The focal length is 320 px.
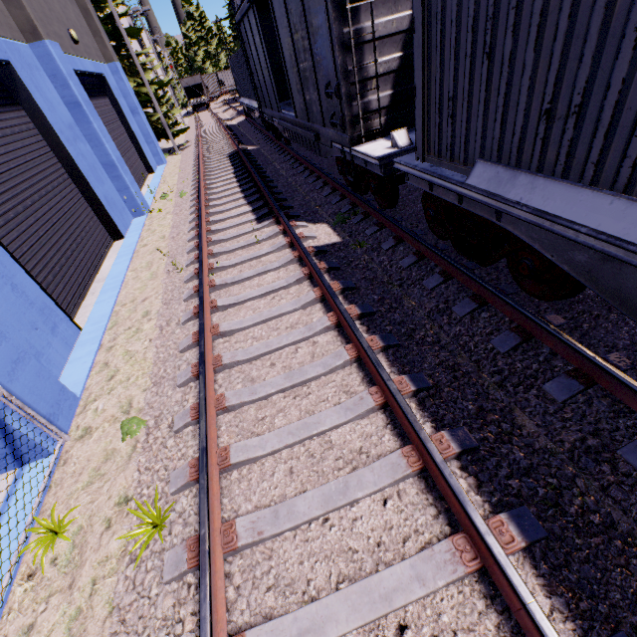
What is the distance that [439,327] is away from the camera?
14.5ft

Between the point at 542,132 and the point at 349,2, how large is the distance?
4411 millimetres

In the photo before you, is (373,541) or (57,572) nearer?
(373,541)

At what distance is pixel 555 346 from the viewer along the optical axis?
3576 mm

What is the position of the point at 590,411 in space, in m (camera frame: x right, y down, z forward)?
(2.63, 0.90, 3.08)

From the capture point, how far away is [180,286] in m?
6.91

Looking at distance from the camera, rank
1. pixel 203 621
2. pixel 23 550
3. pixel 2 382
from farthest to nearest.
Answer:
pixel 2 382 > pixel 23 550 > pixel 203 621

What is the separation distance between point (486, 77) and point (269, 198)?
22.7 feet

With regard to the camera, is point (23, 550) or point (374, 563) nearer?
point (374, 563)

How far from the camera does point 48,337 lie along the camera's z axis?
5.44 metres

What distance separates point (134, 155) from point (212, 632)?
1986cm

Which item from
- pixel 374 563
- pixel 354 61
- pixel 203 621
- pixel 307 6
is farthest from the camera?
pixel 307 6

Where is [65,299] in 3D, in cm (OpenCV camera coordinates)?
(-541, -41, 680)

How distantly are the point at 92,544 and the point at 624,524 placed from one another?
15.7 ft

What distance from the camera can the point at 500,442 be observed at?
10.1 ft

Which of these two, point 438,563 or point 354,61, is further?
point 354,61

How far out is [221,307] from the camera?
570 centimetres

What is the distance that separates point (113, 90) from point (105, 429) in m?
18.8

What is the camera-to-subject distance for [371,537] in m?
2.67

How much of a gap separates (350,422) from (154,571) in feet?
7.38

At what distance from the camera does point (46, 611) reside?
9.38 ft

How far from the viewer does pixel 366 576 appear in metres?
2.45

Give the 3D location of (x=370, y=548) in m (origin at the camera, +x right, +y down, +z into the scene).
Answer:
(0.43, 1.90, 2.63)
